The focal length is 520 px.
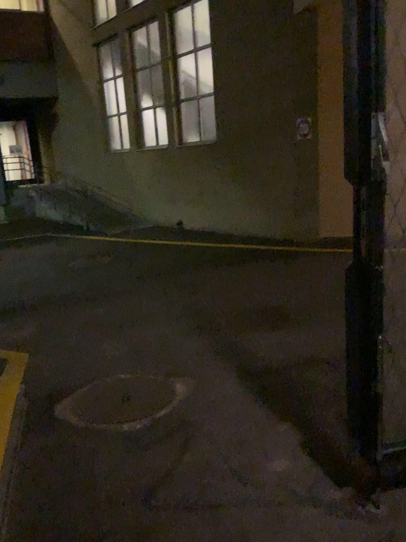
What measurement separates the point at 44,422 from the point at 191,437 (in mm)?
951

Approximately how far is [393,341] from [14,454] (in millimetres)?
2013

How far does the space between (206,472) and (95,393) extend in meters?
1.26

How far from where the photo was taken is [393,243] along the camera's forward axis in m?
2.00

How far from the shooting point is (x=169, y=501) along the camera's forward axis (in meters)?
2.32

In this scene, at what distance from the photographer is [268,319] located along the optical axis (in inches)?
196

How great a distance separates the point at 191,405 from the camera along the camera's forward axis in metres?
3.25

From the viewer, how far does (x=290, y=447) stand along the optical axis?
8.94 feet

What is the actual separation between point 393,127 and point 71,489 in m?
2.10

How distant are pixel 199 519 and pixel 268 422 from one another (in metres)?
0.90

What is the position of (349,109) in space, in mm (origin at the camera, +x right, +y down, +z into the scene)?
(524, -576, 1889)

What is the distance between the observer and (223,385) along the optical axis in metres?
3.52

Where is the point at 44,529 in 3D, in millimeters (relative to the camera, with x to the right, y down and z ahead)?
(-671, 1088, 2194)

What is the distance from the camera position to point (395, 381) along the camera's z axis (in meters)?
2.10

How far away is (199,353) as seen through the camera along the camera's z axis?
13.6 feet

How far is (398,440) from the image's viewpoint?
85.5 inches

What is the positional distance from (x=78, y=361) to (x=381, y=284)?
111 inches

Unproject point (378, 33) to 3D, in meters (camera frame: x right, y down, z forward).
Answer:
(0.61, -0.83, 1.84)
